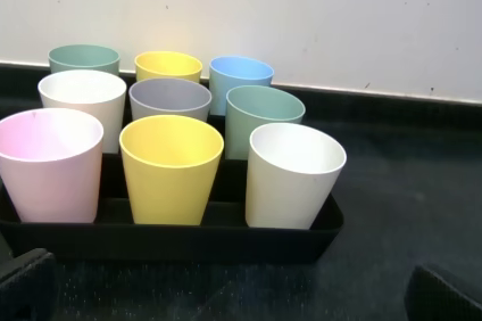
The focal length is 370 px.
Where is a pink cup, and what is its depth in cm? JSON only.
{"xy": [44, 141], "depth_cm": 29.0}
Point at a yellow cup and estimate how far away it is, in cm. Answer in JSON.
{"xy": [171, 143], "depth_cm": 31.2}
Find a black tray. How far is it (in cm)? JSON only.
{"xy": [110, 239], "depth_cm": 27.0}
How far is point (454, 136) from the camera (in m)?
0.56
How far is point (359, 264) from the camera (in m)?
0.31
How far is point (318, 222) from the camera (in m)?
0.32
